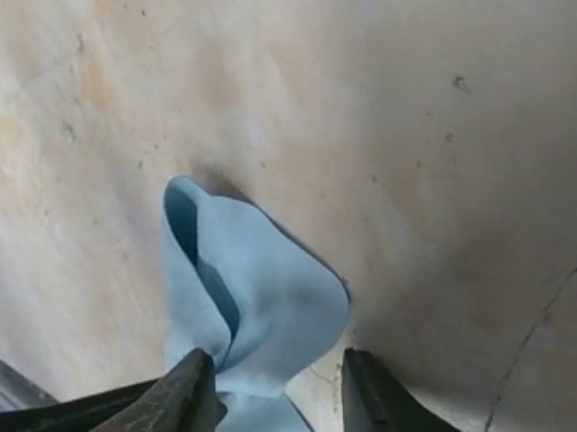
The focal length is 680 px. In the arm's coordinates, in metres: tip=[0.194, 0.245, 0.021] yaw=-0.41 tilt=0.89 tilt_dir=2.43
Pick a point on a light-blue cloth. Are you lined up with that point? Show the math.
Light-blue cloth: pixel (252, 298)
Going straight down, the gripper lands at: (313, 342)
Gap right in the image ~ -0.022 m
Gap up in the image ~ 0.000 m
Image right, in the arm's axes = (cos(yaw), sin(yaw)) = (cos(-0.41), sin(-0.41)) = (0.917, -0.399)
Image up, in the arm's axes = (-sin(yaw), cos(yaw)) = (0.399, 0.917)
Move = gap right * image right + gap up * image up = -0.022 * (0.917, -0.399) + 0.000 * (0.399, 0.917) = (-0.020, 0.009) m
Target = tip + move = (0.194, 0.245) + (-0.020, 0.009) = (0.174, 0.254) m
Distance to move = sqrt((-0.020)**2 + 0.009**2) = 0.022 m
Lined up (within 0.02 m)? 0.022 >= 0.02, so no
